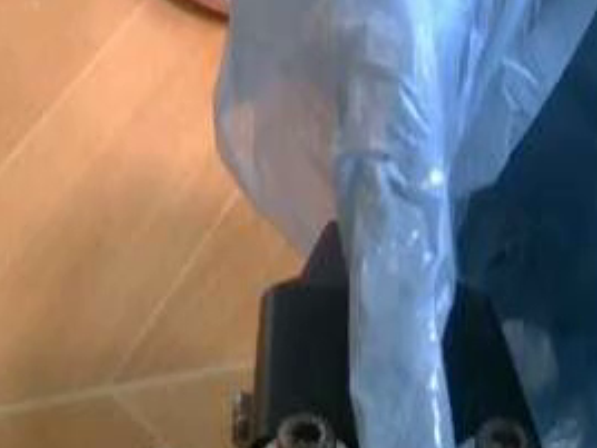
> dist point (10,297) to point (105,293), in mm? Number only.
61
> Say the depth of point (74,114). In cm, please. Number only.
52.8
